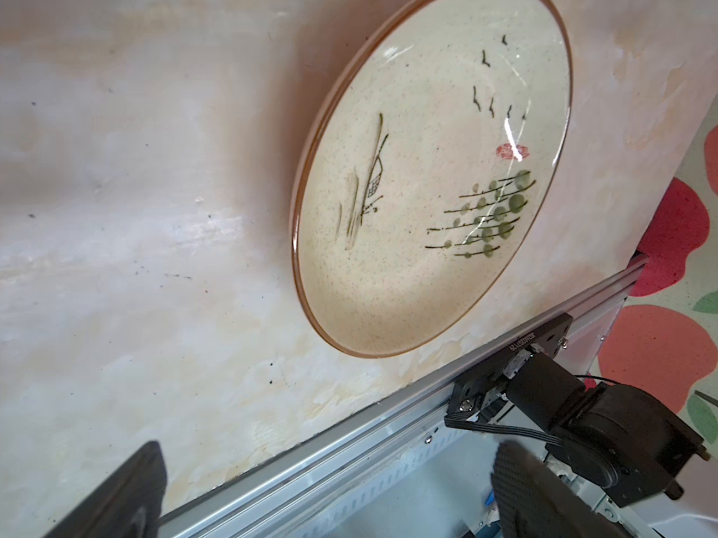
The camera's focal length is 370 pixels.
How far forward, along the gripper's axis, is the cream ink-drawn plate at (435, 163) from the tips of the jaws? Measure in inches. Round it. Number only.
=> 6
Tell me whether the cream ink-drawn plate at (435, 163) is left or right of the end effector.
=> right
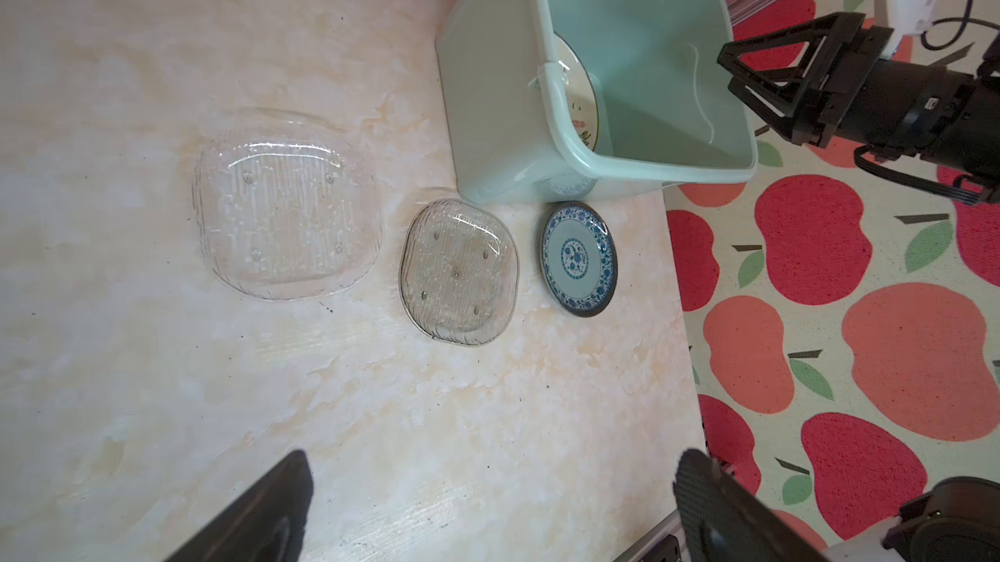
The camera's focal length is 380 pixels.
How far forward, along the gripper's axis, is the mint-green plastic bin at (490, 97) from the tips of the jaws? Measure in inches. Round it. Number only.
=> 13
